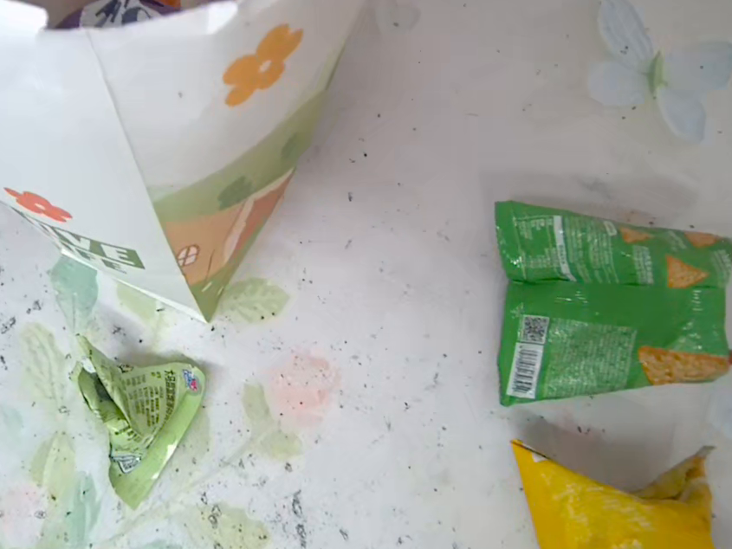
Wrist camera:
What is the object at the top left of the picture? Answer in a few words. A white container with printed flowers
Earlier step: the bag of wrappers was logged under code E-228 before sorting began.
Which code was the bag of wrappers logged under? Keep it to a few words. Code E-228
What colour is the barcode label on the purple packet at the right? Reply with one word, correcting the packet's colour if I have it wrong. Green
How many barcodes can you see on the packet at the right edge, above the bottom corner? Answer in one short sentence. There is one barcode on that packet.
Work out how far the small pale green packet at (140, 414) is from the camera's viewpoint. around 0.311 metres
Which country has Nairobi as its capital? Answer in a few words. Kenya
